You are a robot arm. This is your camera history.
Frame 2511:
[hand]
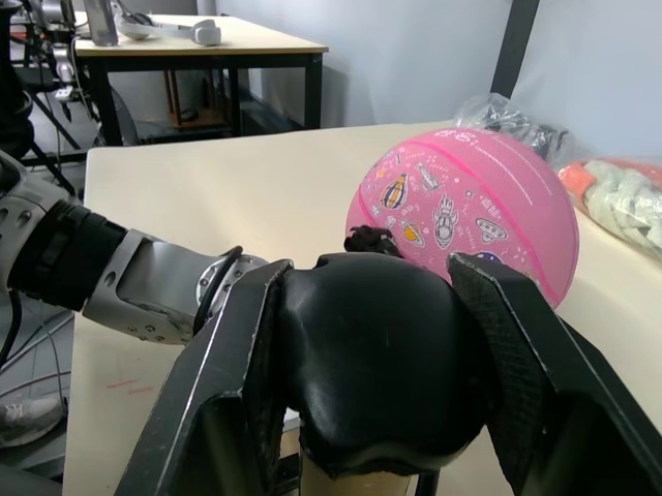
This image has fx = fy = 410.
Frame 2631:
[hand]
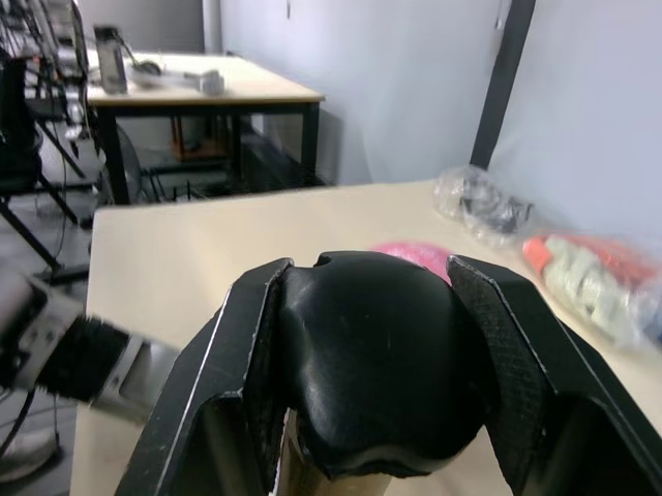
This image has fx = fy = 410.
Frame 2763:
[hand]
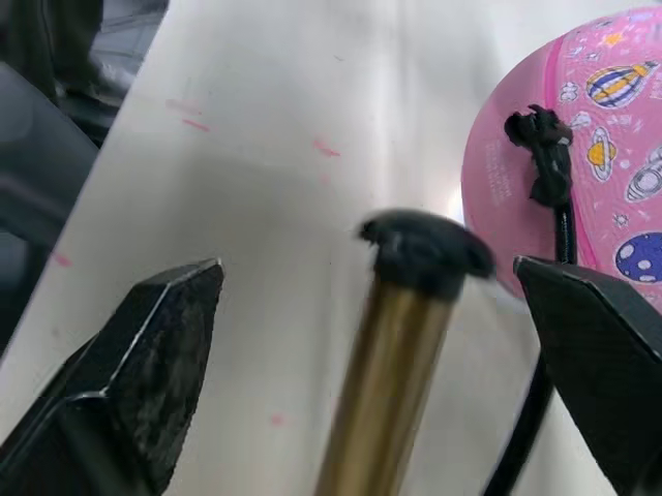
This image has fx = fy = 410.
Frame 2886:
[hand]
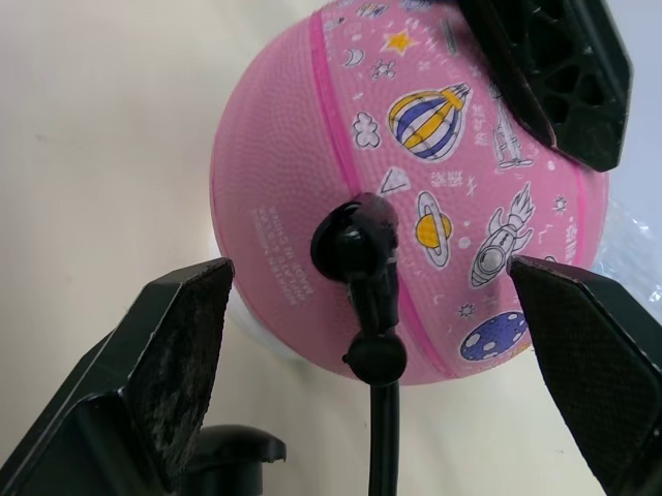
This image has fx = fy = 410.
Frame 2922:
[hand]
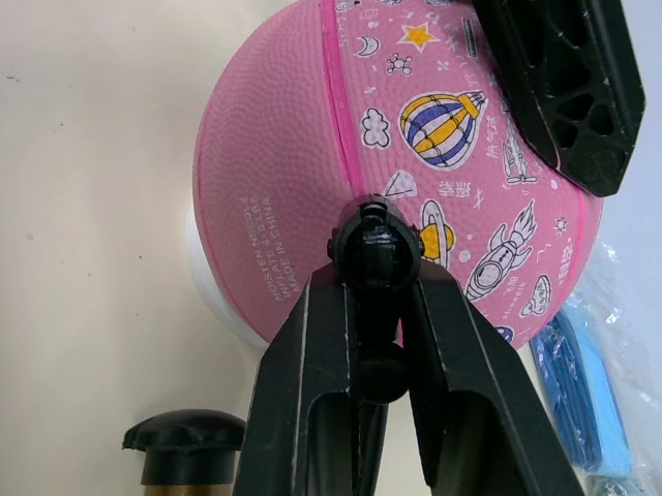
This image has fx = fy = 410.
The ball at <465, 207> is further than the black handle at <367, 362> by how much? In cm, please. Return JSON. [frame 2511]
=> {"estimate_cm": 18.0}
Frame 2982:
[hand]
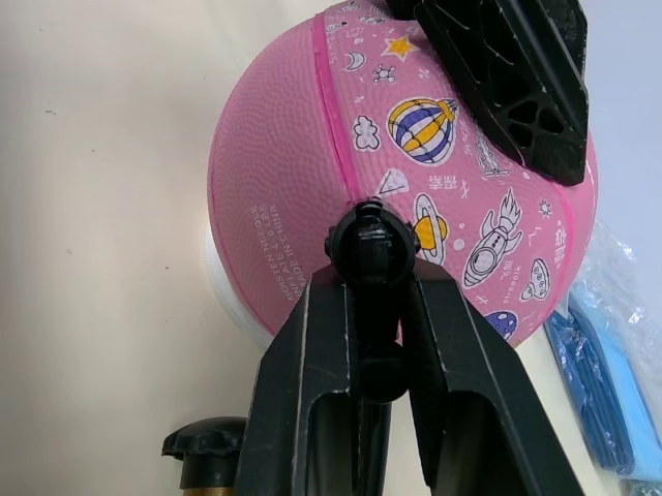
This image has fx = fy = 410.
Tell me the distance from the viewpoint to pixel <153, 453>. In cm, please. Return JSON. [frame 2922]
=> {"estimate_cm": 15.3}
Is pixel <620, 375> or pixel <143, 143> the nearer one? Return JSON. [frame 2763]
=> {"estimate": "pixel <620, 375>"}
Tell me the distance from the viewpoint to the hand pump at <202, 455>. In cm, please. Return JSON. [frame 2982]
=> {"estimate_cm": 15.5}
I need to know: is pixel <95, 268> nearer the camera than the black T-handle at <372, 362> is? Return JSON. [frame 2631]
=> {"estimate": false}
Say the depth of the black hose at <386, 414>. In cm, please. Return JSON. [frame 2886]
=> {"estimate_cm": 9.8}
